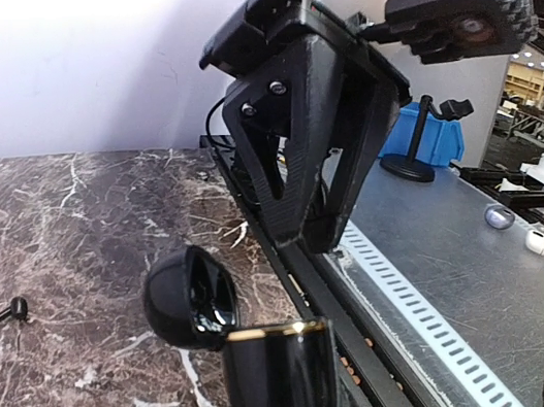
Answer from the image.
Check whether the distance from the camera to the spot at 366,360 exceeds 5 in.
=> Yes
The spot at 365,267 is how far from the spot at 455,257?
=> 5.2 in
Work out how far the spot at 522,334 is from the spot at 496,323.
=> 1.3 in
Which lies at a shorter distance from the camera: the spot at 84,43 or the spot at 496,323?
=> The spot at 496,323
